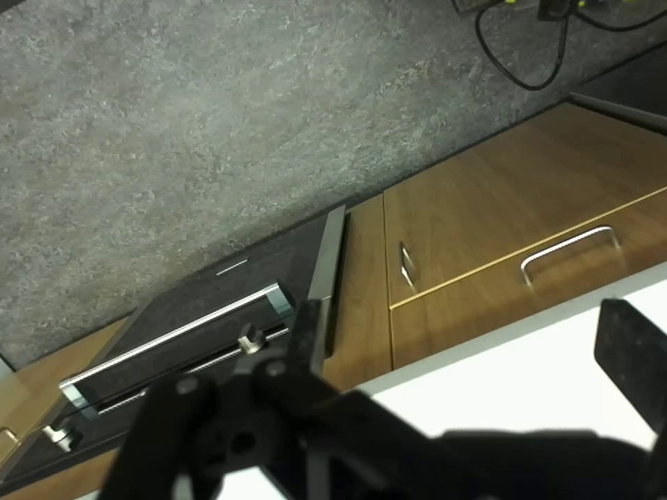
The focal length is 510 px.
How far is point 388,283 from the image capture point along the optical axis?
73.1cm

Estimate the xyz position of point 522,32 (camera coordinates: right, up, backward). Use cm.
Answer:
(41.9, 48.1, -110.7)

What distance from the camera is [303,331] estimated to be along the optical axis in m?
0.135

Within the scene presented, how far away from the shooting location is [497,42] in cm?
111.8

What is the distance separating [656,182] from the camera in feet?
1.966

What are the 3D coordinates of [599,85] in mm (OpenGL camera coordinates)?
(536, 333, -1000)

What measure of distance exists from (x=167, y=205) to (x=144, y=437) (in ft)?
4.244

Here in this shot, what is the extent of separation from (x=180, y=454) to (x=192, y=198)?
127.4cm

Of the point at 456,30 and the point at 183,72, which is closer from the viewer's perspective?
the point at 456,30

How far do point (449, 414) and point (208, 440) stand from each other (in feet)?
1.484

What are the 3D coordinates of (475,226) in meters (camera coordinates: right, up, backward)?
(0.213, 0.036, -0.751)

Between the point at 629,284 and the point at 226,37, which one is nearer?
the point at 629,284

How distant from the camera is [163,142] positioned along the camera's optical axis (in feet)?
4.131

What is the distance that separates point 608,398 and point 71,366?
1.116 metres

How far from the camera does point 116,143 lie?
4.166 ft

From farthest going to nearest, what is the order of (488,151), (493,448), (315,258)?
(488,151), (315,258), (493,448)

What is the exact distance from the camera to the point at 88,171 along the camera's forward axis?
1303 millimetres

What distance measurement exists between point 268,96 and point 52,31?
502 millimetres

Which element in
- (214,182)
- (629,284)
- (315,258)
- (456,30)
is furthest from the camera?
(214,182)

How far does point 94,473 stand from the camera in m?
0.663

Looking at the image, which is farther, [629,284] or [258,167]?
[258,167]

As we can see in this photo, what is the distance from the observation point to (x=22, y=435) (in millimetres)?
951

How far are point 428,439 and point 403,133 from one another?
46.34 inches
